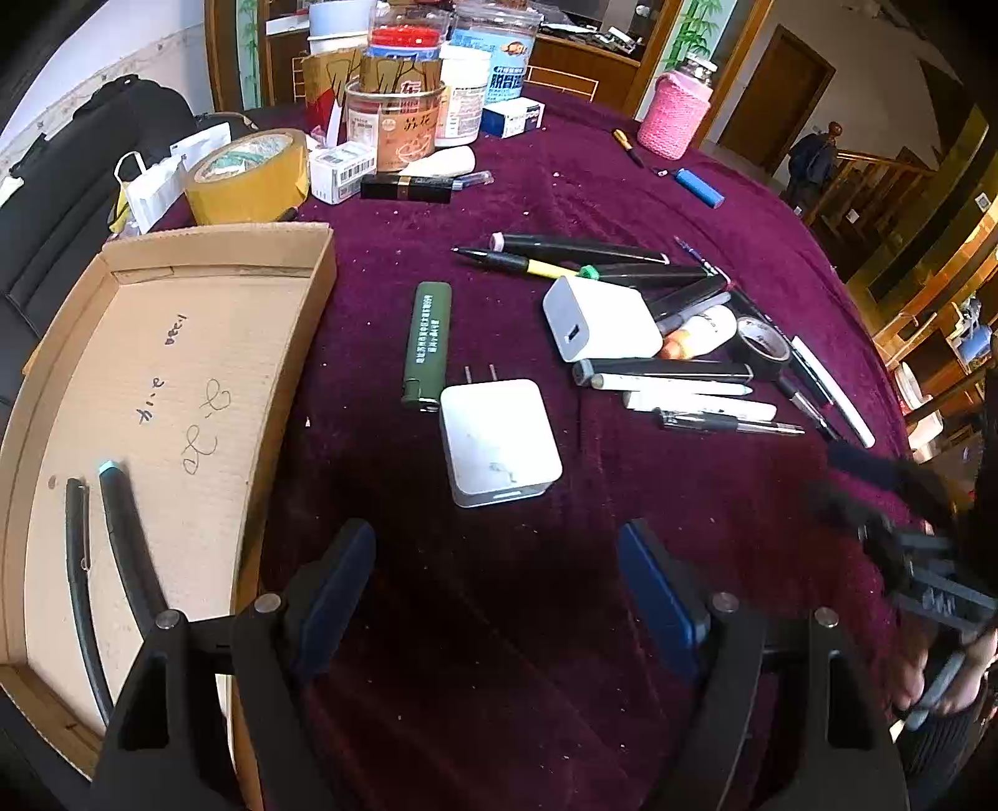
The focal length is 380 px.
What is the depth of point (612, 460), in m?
0.19
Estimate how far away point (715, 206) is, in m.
0.38
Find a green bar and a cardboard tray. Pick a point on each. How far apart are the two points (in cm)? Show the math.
Green bar: at (431, 308), depth ≈ 20.1 cm
Cardboard tray: at (203, 319), depth ≈ 17.1 cm
Difference across the image ≈ 13.7 cm
Depth difference = 20.1 − 17.1 = 3.0 cm
Distance = √(difference across the image² + depth difference²) = √(13.7² + 3.0²) = 14.0 cm
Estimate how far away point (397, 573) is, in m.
0.15
